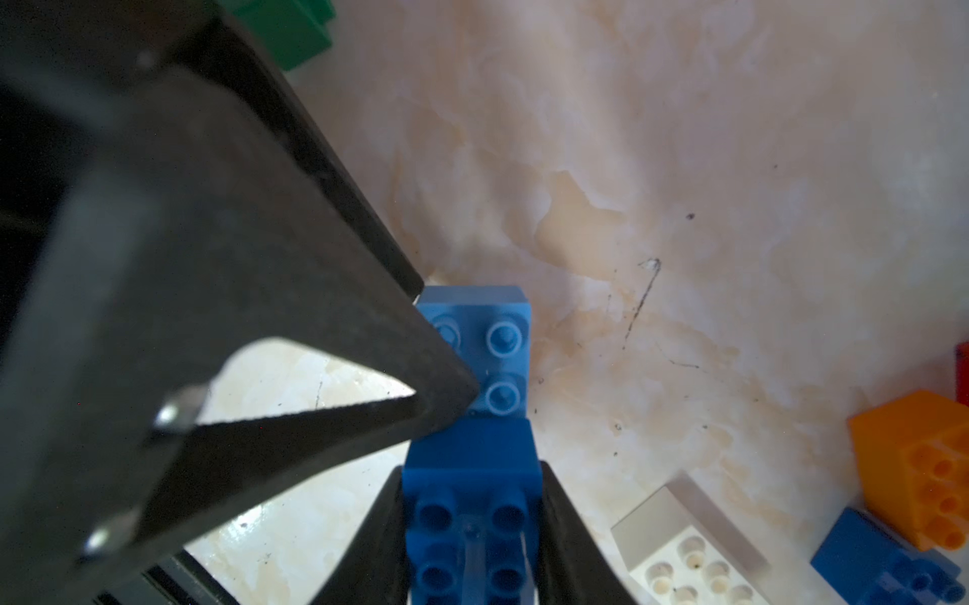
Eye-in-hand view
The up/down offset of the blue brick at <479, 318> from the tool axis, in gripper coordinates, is 1.7 in up.
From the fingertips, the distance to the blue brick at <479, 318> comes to 1.8 in.
